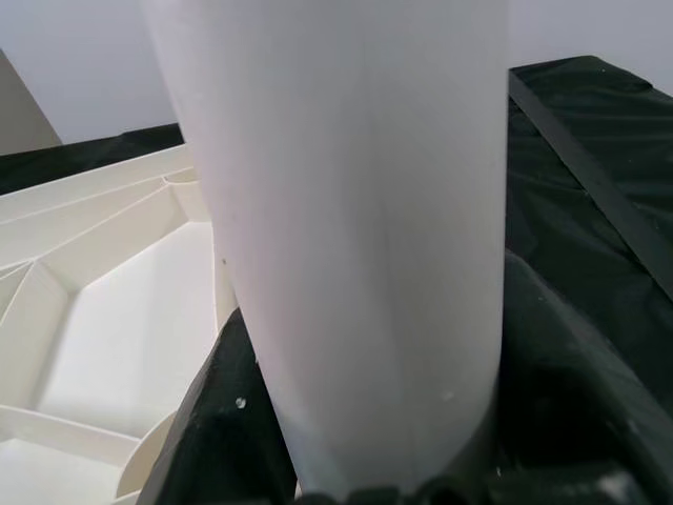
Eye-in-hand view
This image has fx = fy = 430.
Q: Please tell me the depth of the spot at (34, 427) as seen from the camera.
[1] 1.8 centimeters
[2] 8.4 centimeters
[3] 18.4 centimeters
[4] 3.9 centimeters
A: [3]
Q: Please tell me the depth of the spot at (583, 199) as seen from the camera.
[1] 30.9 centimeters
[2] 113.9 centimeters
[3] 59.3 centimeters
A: [1]
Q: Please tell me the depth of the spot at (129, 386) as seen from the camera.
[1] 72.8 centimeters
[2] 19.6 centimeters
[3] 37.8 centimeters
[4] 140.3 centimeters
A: [2]
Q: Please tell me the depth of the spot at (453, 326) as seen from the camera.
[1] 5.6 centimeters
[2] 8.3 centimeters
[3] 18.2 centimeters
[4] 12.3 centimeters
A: [1]
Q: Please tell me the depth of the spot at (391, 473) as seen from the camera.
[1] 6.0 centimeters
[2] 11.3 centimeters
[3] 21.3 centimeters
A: [1]
